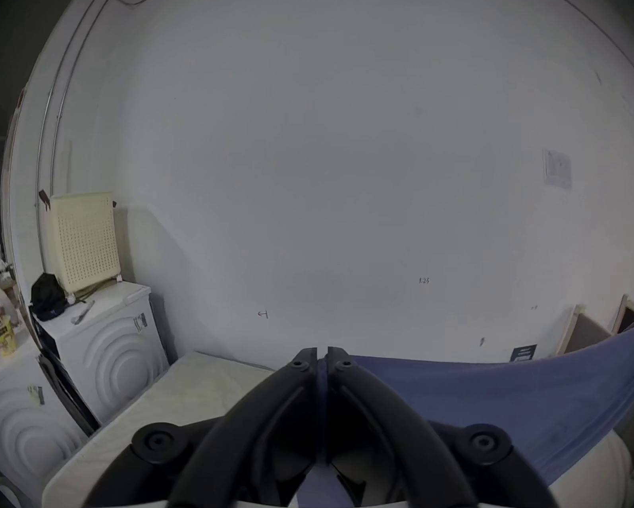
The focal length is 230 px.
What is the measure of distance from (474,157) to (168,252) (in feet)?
4.643

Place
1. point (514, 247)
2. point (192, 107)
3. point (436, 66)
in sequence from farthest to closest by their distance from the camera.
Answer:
point (192, 107)
point (514, 247)
point (436, 66)

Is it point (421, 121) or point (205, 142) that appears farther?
point (205, 142)

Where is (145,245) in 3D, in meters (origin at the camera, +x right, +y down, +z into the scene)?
(-0.956, -0.044, 1.025)

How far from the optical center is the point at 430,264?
0.757 m

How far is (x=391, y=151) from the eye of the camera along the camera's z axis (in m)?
0.703

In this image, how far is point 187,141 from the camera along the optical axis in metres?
0.842

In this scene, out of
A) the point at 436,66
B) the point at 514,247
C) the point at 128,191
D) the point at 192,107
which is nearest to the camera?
the point at 436,66

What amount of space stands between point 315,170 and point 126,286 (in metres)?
1.085

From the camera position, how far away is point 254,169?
0.811 meters

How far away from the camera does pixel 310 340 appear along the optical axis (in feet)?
3.025

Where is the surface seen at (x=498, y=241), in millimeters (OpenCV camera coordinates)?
(692, -47, 683)

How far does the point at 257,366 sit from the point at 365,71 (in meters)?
1.376

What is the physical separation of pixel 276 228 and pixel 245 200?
0.170m

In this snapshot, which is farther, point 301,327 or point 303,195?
point 301,327

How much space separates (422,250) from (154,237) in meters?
1.262

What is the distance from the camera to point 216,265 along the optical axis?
3.080 ft

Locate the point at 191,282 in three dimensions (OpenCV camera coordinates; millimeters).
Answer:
(-617, 141, 996)

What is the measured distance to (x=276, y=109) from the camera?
74.2 centimetres

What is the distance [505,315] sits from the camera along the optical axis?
72.8 centimetres

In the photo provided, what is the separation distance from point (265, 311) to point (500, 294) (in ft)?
3.273

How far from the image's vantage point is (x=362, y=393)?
70 mm
